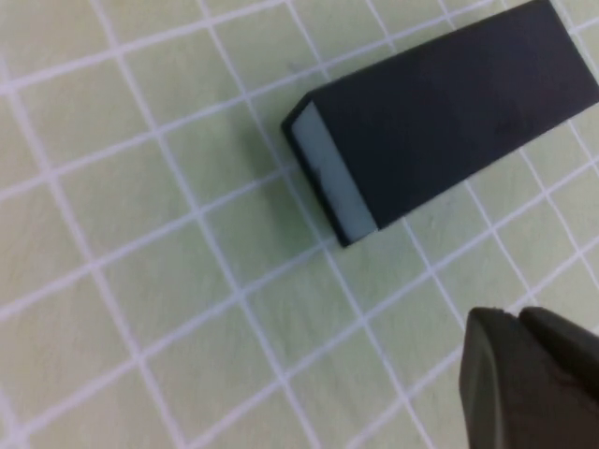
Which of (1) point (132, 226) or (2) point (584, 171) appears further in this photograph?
(2) point (584, 171)

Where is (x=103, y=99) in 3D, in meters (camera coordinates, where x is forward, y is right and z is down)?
(0.250, -0.085, -0.058)

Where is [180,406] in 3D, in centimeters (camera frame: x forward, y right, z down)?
(22.7, -4.6, 7.0)

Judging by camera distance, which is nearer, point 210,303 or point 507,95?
point 210,303

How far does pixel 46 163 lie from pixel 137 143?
0.124ft

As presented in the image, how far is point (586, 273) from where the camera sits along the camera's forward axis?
32.4cm

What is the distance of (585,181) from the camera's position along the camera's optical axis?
343 mm

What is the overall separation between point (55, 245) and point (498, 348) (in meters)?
0.190

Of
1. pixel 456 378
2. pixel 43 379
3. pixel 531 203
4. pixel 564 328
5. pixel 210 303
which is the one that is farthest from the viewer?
pixel 531 203

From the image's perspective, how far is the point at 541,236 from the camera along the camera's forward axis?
1.050 feet

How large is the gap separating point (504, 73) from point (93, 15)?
200 millimetres

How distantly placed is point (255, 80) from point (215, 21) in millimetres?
35

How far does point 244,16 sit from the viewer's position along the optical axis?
286 mm

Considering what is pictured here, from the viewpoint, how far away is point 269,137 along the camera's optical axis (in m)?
0.273

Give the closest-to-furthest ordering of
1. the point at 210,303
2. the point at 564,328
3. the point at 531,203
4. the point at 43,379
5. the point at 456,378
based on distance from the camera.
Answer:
the point at 564,328 → the point at 43,379 → the point at 210,303 → the point at 456,378 → the point at 531,203

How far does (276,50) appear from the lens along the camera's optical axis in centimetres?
28.7

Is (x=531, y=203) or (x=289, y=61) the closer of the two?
(x=289, y=61)

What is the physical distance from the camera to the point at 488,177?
318 millimetres

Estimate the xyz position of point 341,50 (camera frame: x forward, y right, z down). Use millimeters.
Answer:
(302, 24, -97)

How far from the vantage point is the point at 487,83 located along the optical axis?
0.924 feet

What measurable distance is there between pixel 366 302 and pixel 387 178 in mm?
61

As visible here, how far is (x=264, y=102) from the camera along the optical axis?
27.7 cm

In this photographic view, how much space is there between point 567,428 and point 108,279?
7.63 inches
